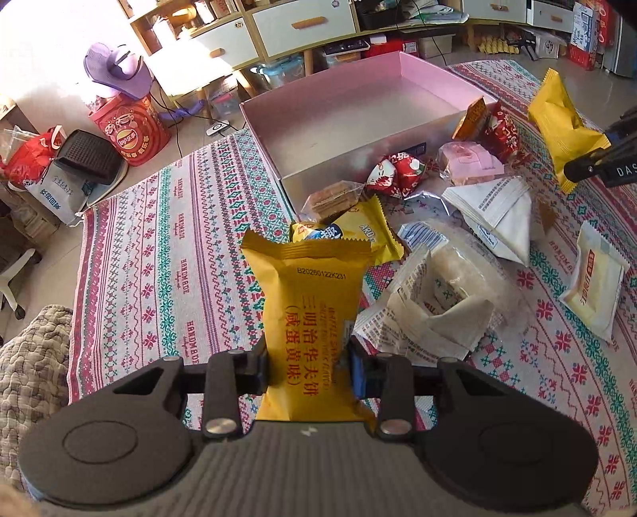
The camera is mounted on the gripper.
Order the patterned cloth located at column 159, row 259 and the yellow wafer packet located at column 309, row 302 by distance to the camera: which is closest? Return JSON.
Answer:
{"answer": "yellow wafer packet"}
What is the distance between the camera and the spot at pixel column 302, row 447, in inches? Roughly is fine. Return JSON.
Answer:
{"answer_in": 2}
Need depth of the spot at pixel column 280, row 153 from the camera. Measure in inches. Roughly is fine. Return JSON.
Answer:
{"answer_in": 13}
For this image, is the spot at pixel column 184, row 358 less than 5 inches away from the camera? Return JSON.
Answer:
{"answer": false}
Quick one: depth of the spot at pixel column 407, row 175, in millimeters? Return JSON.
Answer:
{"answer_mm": 221}
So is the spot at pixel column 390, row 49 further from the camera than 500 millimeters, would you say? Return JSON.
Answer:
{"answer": true}
